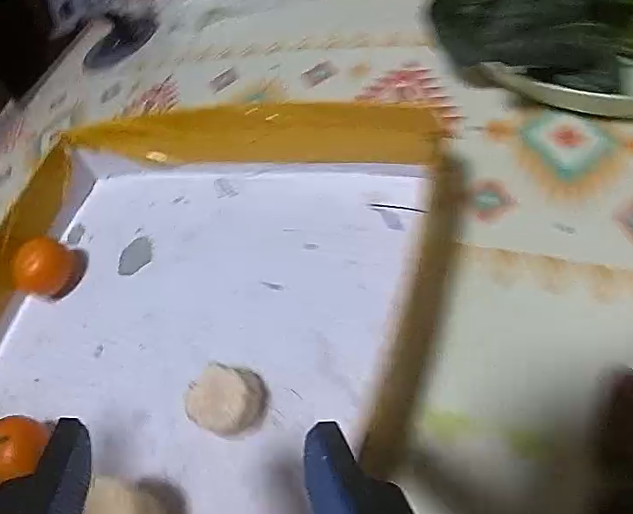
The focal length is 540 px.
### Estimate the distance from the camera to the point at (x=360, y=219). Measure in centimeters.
24.1 cm

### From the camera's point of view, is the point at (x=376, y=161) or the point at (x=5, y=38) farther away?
The point at (x=5, y=38)

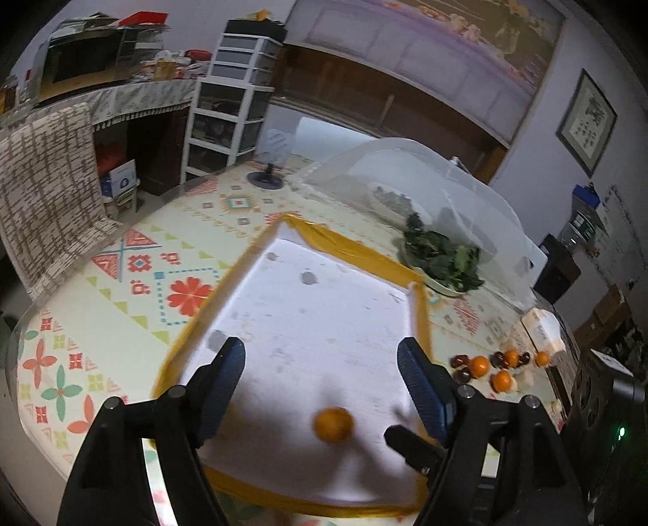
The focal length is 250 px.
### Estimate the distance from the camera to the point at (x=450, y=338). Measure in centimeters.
34.4 cm

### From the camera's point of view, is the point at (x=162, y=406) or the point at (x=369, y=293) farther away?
The point at (x=369, y=293)

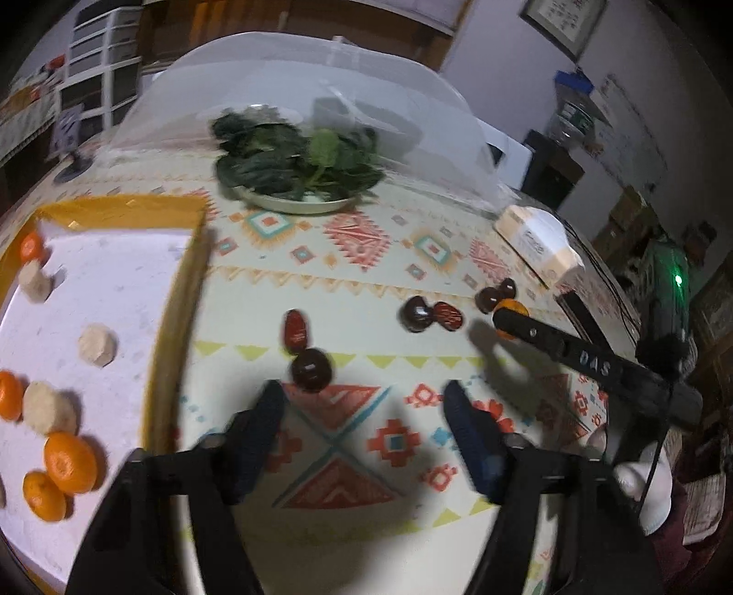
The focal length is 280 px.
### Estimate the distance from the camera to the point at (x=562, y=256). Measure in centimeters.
33.3 cm

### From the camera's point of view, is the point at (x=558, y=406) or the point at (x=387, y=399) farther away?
The point at (x=558, y=406)

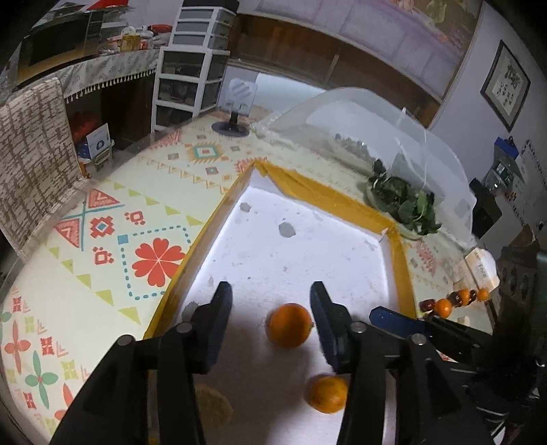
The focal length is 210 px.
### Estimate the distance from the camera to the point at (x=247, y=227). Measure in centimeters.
23.7 cm

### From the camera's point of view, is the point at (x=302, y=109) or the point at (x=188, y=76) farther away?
The point at (x=188, y=76)

